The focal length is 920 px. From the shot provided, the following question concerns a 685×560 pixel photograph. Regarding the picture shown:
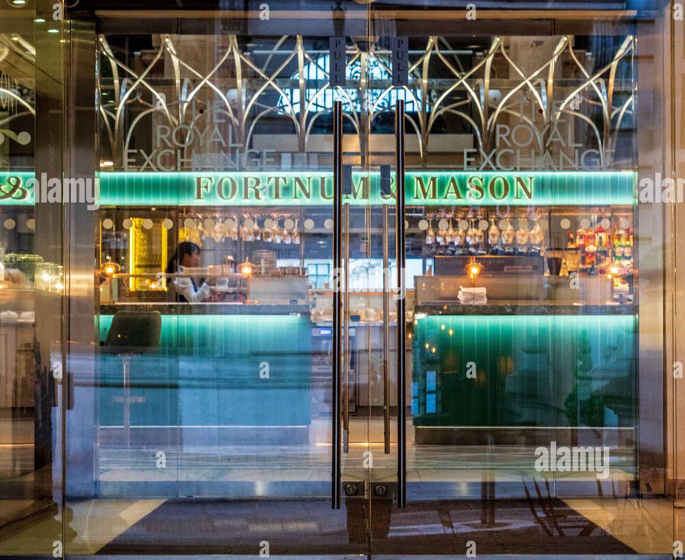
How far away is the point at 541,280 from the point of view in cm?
507

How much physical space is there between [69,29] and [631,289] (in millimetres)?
3457

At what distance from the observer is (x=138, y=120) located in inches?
205

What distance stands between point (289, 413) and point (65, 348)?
49.1 inches

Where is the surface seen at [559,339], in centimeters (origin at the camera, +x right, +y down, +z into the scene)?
(122, 33, 513)

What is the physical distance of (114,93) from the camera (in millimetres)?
5241

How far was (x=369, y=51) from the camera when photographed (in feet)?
15.4

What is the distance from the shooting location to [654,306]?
5191 millimetres

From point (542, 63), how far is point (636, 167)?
2.67 ft

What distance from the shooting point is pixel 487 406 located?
510cm

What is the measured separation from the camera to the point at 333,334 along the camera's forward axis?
3973 millimetres

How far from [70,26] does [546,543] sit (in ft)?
12.2

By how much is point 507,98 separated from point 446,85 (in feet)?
1.24

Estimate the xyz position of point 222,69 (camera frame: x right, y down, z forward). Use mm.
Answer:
(-652, -1150, 5070)

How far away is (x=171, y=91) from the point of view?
5145mm

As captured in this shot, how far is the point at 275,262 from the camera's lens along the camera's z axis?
4.89 m

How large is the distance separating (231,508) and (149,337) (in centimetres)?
107

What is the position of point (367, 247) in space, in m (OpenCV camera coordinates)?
(0.13, -0.16, 4.64)
